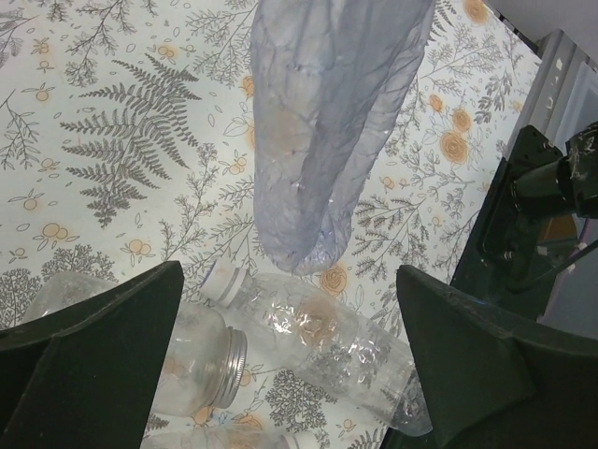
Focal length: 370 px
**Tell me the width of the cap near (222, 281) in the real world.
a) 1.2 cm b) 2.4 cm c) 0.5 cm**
b

